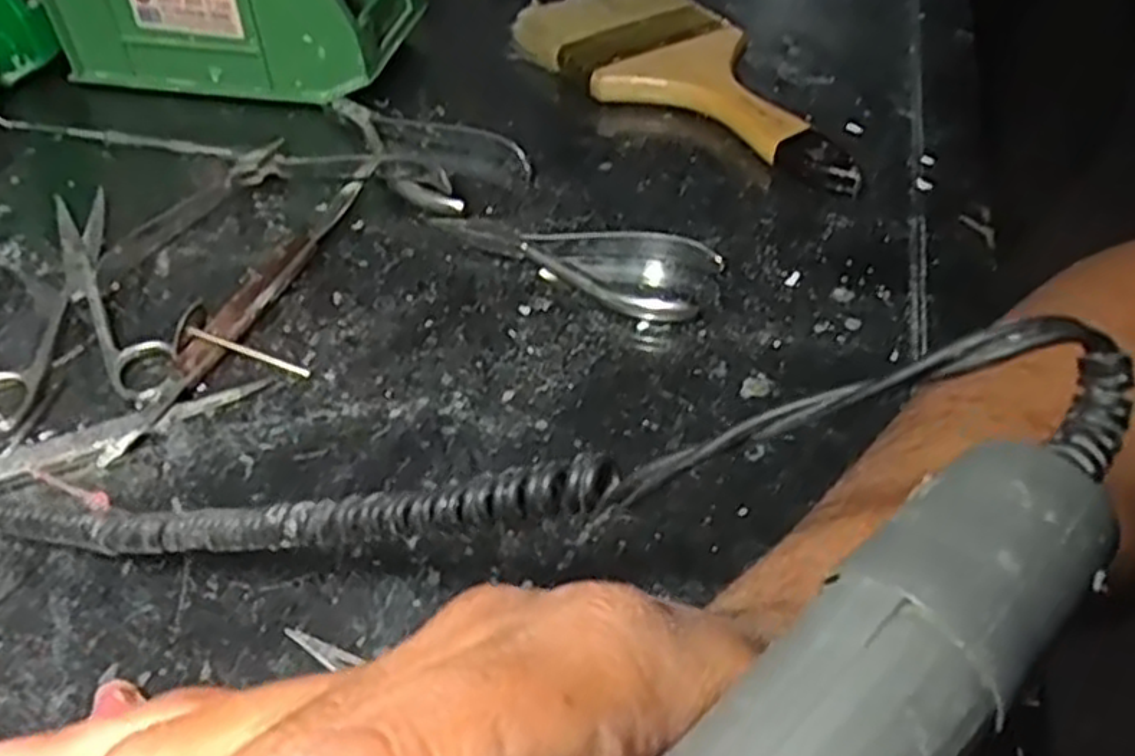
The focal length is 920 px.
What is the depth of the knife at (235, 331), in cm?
36.0
